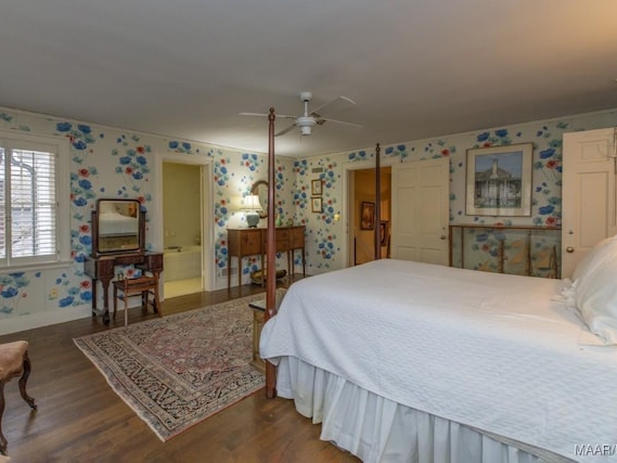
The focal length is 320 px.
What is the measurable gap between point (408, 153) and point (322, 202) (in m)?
1.82

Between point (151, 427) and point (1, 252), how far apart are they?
2824 millimetres

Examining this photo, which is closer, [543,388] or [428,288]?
[543,388]

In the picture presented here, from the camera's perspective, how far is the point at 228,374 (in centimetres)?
251

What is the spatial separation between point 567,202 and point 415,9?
107 inches

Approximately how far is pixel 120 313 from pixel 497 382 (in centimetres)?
414

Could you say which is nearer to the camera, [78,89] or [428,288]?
[428,288]

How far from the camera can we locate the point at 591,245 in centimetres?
322

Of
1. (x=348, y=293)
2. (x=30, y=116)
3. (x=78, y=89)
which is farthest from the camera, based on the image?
(x=30, y=116)

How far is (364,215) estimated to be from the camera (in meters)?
6.89

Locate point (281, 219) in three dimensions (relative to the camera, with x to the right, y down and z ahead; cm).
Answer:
(-54, -24, 634)

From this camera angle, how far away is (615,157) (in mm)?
3103

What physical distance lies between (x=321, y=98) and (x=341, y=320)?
6.81 ft

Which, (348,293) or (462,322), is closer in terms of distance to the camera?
(462,322)

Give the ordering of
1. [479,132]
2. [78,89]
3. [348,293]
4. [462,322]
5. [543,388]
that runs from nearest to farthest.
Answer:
1. [543,388]
2. [462,322]
3. [348,293]
4. [78,89]
5. [479,132]

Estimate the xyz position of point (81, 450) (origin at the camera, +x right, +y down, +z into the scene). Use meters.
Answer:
(-1.22, 1.18, 1.70)

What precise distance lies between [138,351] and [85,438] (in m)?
1.12

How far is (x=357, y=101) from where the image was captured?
3.11 m

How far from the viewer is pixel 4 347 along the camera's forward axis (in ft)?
6.23

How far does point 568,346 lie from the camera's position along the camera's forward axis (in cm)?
123

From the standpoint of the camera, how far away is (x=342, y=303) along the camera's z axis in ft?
6.05

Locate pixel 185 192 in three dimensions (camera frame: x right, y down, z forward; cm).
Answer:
(-262, -83, 681)

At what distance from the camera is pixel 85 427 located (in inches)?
74.3
